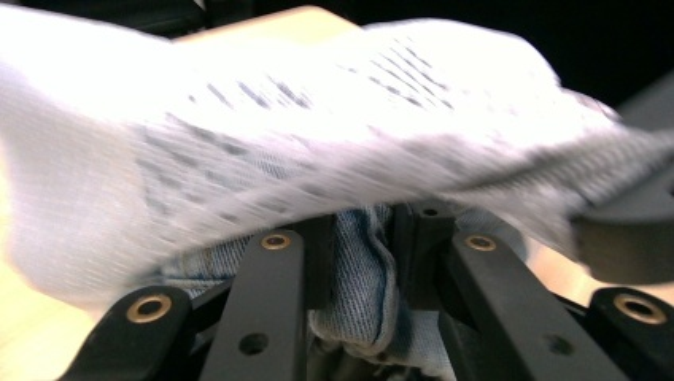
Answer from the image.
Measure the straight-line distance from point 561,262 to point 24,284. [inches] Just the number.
14.1
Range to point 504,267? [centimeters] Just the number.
6.7
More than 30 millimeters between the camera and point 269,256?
yes
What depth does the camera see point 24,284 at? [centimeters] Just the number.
20.6
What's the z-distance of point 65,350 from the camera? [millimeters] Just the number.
186
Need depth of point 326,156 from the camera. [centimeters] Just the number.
6.9
